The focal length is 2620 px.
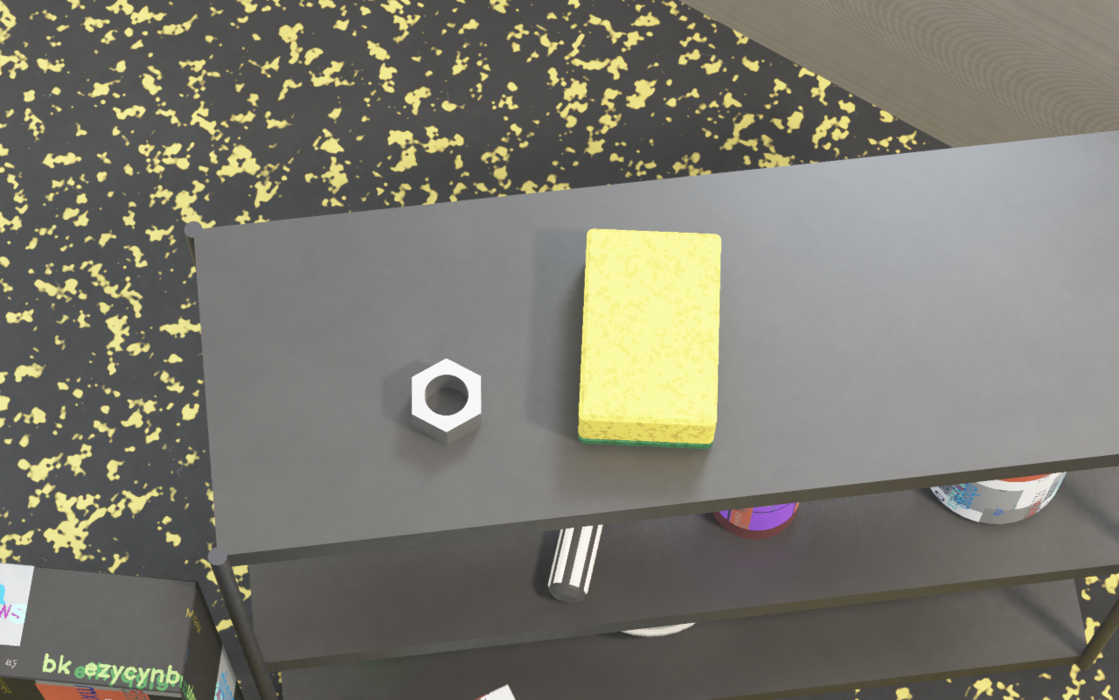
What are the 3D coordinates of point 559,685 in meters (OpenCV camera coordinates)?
(0.000, 0.198, 1.548)

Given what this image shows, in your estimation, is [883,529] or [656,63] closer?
[883,529]

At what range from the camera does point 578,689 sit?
154.8 cm

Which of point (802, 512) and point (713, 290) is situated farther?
point (802, 512)

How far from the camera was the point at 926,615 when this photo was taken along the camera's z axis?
1.566m

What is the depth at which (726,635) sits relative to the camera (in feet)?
5.121

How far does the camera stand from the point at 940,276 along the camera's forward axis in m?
1.265

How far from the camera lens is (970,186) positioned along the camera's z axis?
128.4cm

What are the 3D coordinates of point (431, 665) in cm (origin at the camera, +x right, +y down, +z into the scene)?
(-7.6, 18.7, 155.3)

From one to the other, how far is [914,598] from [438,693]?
29.1 cm

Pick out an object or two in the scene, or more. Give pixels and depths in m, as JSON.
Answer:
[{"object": "sponge", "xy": [649, 339], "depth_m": 1.215}]

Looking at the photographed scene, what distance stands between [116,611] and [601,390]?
256 millimetres

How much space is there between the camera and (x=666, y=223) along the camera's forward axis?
1275mm

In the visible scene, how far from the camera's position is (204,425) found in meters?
1.630

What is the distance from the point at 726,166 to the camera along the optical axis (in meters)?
1.703

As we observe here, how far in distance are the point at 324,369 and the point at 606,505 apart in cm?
15.0

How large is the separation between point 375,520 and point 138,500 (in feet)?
1.419
